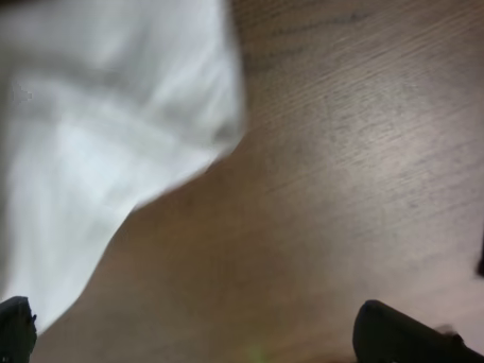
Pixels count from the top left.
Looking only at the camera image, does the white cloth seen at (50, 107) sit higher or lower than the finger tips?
higher
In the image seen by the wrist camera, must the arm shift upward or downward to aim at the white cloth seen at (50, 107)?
up
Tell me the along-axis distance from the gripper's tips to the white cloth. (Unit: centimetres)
11.6
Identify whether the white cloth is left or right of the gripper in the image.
left
